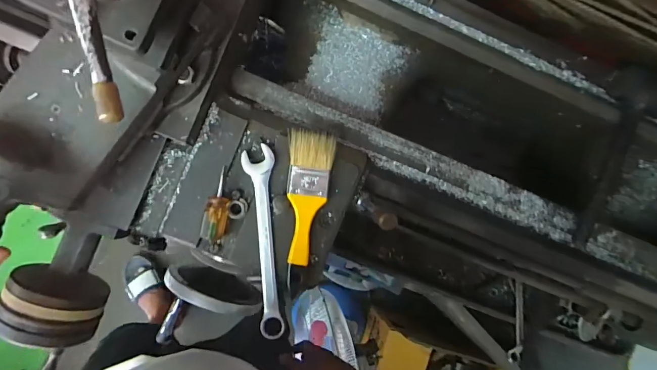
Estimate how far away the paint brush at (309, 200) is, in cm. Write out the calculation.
Edge pixels: (310, 130), (305, 266)
True span across the line of sight ≈ 16.0 cm
Span in the image = √((310 - 305)² + (266 - 130)²) = 136 px
Focal length ≈ 390 px
Distance from the camera = focal length × true span / span in the image = 390 × 16.0 / 136 = 45.9 cm
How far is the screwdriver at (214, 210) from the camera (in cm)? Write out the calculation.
Edge pixels: (226, 168), (209, 244)
True span across the line of sight ≈ 9.0 cm
Span in the image = √((226 - 209)² + (244 - 168)²) = 78 px
Distance from the camera = focal length × true span / span in the image = 390 × 9.0 / 78 = 45.0 cm
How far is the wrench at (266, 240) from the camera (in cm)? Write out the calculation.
Edge pixels: (261, 142), (272, 339)
True span across the line of sight ≈ 23.3 cm
Span in the image = √((272 - 261)² + (339 - 142)²) = 197 px
Distance from the camera = focal length × true span / span in the image = 390 × 23.3 / 197 = 46.1 cm
